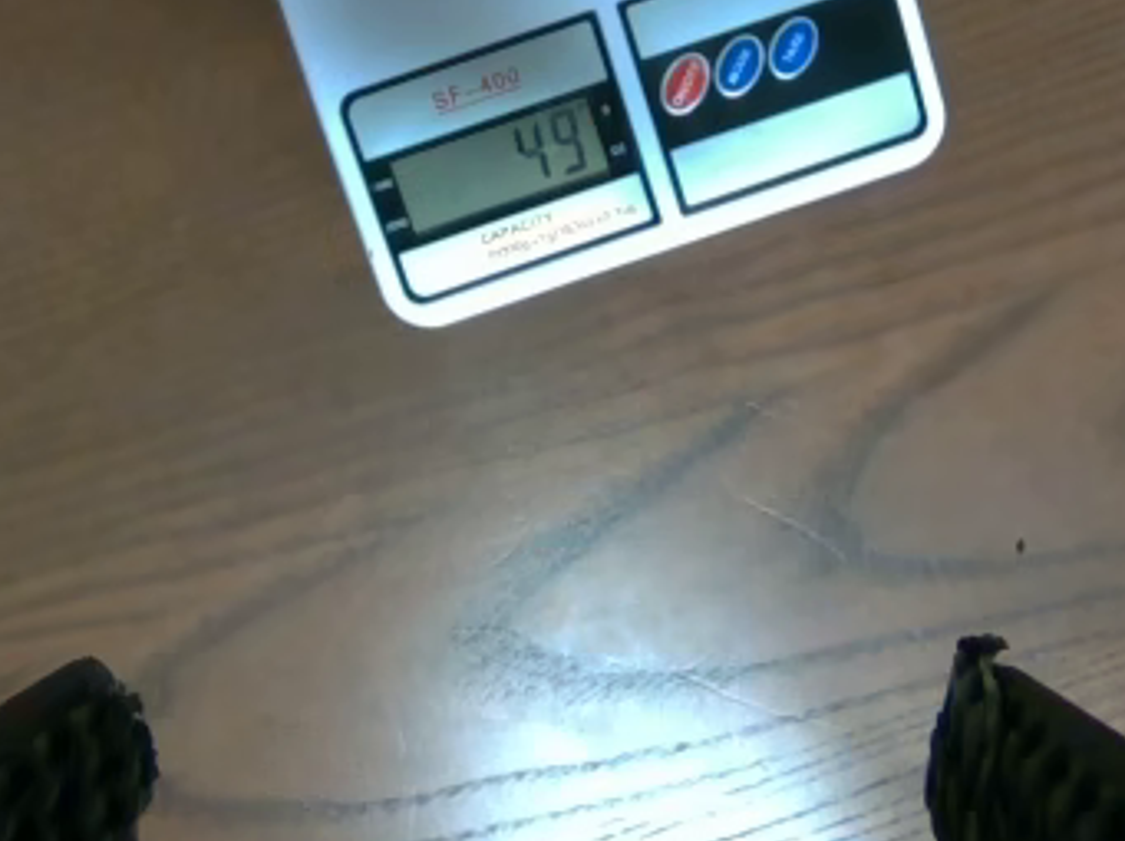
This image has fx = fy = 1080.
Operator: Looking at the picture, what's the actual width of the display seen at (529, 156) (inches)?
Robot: That'd be about 0.8 in.
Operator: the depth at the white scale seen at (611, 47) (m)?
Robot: About 0.267 m from the camera.
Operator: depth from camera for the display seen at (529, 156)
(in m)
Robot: Maybe 0.271 m.
